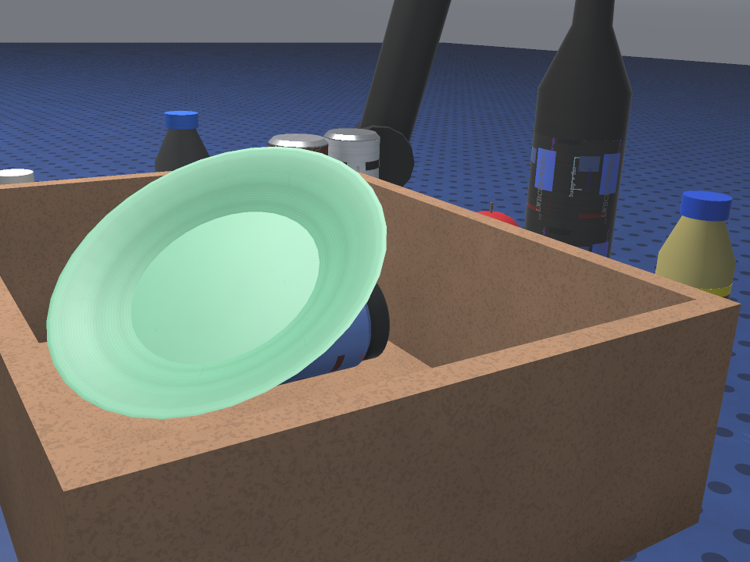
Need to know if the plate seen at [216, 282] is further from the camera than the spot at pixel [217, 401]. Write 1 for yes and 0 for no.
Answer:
1
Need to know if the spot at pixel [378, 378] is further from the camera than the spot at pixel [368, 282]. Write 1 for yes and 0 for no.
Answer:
1
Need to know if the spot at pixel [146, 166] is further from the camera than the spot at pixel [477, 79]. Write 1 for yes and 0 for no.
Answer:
0
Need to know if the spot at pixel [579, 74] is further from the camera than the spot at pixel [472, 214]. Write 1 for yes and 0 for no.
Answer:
1
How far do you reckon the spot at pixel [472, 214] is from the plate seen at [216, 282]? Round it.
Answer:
0.17 m
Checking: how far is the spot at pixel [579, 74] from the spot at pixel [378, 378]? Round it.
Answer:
0.29 m
